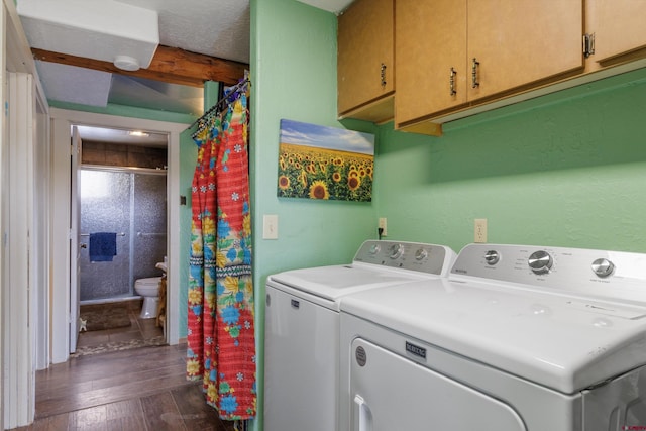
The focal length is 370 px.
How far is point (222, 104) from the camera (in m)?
2.00
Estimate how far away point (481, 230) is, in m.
1.56
